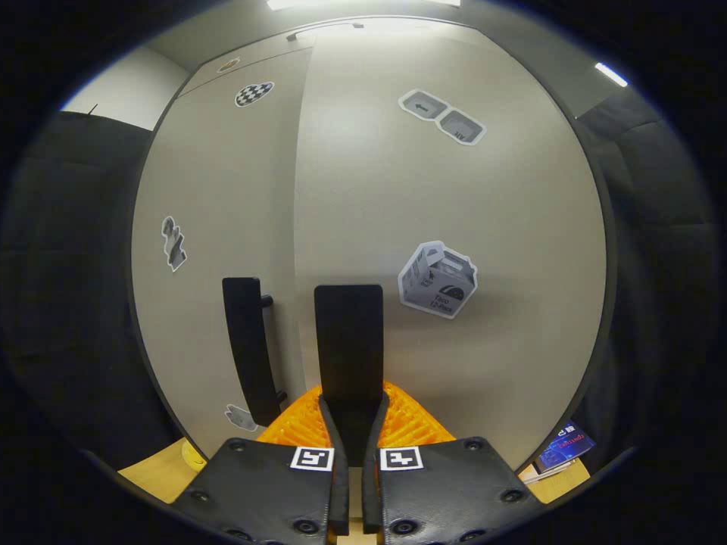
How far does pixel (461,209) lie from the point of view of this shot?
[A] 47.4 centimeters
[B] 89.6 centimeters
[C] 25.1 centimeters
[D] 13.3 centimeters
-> D
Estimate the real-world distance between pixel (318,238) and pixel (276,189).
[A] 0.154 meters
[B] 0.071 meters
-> B
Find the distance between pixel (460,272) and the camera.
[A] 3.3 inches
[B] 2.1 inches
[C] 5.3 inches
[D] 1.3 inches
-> C
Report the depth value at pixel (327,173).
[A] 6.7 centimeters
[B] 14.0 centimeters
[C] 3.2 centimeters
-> B
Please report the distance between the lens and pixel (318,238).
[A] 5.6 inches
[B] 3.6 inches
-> A
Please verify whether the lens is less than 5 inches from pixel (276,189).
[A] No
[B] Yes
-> A
